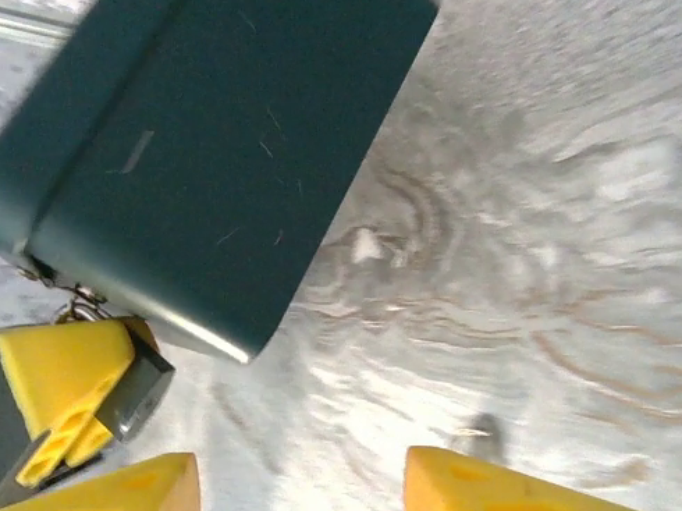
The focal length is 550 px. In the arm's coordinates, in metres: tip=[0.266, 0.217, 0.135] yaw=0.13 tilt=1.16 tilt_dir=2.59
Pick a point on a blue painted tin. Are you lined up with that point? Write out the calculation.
Blue painted tin: pixel (212, 131)
Spot straight below the gripper: (677, 427)
Error right in the image: about -0.026 m
Error up in the image: about 0.071 m
Image right, in the arm's axes = (cos(yaw), sin(yaw)) = (cos(0.13), sin(0.13)) = (0.992, 0.130)
Image up, in the arm's axes = (-sin(yaw), cos(yaw)) = (-0.130, 0.992)
Move = error right * image right + error up * image up = -0.026 * (0.992, 0.130) + 0.071 * (-0.130, 0.992) = (-0.035, 0.067) m
Goal = tip + move = (0.266, 0.217) + (-0.035, 0.067) = (0.231, 0.284) m
Length of the move = sqrt((-0.035)^2 + 0.067^2) = 0.076 m
Lined up (within 0.02 m)? 0.076 >= 0.02, so no
